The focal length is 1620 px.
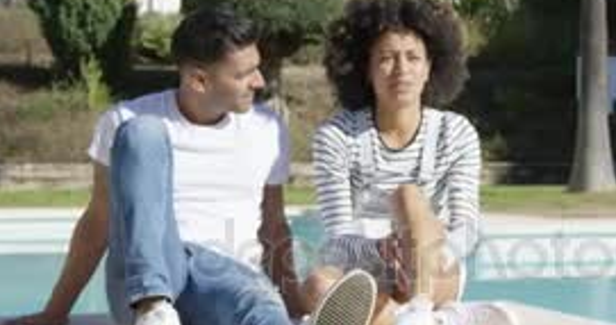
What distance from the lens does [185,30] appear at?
5.14 meters

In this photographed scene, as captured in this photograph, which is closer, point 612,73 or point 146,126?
point 146,126

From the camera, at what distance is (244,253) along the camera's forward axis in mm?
5378

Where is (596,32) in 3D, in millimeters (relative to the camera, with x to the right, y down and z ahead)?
(3002, -1347, 16725)

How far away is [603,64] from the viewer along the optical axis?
660 inches

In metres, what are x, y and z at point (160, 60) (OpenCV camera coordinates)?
(-2.09, -1.45, 23.20)

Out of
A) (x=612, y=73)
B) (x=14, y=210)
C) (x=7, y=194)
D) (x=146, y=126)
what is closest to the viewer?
(x=146, y=126)

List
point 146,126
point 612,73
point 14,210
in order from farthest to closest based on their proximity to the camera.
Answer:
point 612,73, point 14,210, point 146,126

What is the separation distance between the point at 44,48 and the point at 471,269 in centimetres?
1340

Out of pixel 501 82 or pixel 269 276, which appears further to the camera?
pixel 501 82

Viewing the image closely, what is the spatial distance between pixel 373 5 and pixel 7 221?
8.18 metres

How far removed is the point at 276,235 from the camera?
555 cm

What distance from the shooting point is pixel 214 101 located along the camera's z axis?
519 cm

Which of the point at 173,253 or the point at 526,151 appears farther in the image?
the point at 526,151

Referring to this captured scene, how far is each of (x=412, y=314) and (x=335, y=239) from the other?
0.46m

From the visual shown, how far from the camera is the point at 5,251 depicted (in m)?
12.6

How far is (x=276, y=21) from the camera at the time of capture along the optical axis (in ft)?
63.8

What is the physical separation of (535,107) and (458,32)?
16.1 m

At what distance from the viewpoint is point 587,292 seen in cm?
1018

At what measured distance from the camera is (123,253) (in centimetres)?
494

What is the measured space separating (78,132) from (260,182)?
1427 cm

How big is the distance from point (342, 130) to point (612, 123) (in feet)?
53.6

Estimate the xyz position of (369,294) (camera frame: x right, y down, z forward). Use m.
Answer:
(0.17, 0.36, 4.39)
